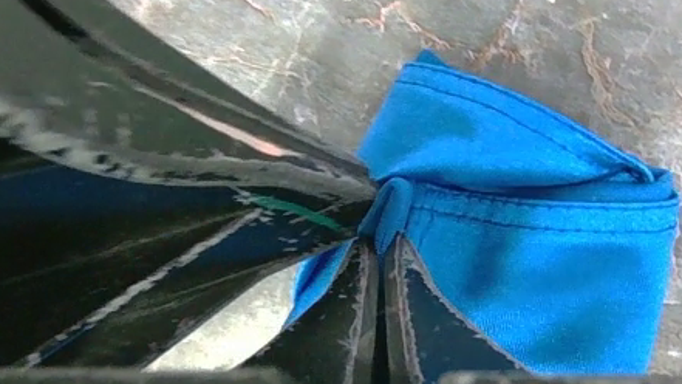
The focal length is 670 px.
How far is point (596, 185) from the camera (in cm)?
15.9
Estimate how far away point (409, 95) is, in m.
0.163
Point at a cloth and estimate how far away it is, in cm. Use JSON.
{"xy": [532, 212], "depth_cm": 15.8}
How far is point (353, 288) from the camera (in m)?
0.110
